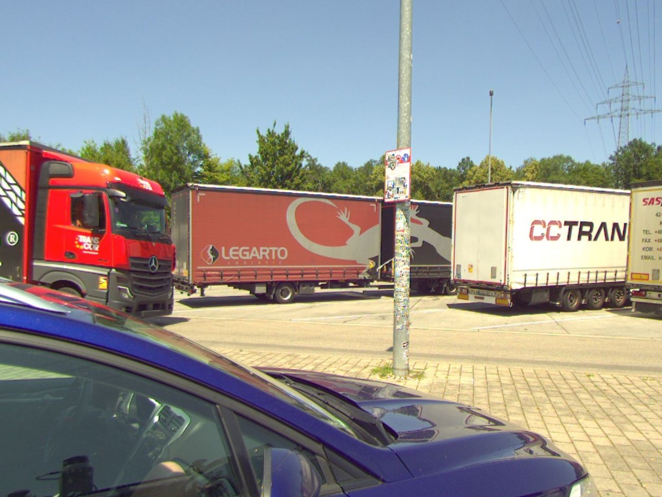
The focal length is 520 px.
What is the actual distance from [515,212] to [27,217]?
13188mm

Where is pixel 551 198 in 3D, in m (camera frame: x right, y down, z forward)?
(7.09, -1.53, 16.81)

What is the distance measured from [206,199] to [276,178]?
2798 cm

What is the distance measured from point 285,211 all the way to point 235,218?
1923mm

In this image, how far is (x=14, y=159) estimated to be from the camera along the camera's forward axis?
39.7ft

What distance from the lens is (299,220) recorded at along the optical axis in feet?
63.6

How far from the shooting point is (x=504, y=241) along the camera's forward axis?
1587 centimetres

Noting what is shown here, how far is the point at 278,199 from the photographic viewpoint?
18980 millimetres

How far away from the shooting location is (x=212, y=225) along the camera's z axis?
1774cm

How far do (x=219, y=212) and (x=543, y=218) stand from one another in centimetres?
1065

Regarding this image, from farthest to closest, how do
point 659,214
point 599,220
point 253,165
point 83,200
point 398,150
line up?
point 253,165 → point 599,220 → point 659,214 → point 83,200 → point 398,150

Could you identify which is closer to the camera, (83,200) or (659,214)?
(83,200)

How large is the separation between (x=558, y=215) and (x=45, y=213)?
14.8 metres

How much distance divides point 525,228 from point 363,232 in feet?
21.8

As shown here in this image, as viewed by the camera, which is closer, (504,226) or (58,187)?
(58,187)

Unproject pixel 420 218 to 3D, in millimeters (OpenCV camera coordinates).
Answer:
(3817, -1212, 22285)

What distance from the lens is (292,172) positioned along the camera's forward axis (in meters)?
45.3

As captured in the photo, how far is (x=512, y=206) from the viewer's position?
15898 millimetres

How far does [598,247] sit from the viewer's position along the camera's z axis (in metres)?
18.1

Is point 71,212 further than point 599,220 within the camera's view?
No

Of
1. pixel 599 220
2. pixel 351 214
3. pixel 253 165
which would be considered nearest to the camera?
pixel 599 220

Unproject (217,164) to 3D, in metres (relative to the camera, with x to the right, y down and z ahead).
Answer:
(-9.50, -6.72, 43.92)

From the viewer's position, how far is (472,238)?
55.6 feet
